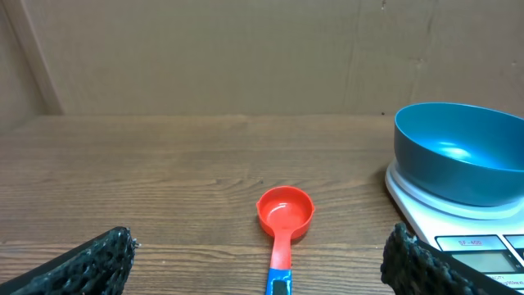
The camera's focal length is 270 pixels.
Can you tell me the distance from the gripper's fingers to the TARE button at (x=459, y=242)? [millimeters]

278

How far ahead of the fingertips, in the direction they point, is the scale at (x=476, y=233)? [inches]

6

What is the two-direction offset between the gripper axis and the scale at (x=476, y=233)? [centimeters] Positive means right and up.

(+23, -13)

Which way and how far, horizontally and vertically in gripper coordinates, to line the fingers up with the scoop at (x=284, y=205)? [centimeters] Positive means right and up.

(+3, -14)

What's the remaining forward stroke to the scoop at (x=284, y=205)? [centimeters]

20

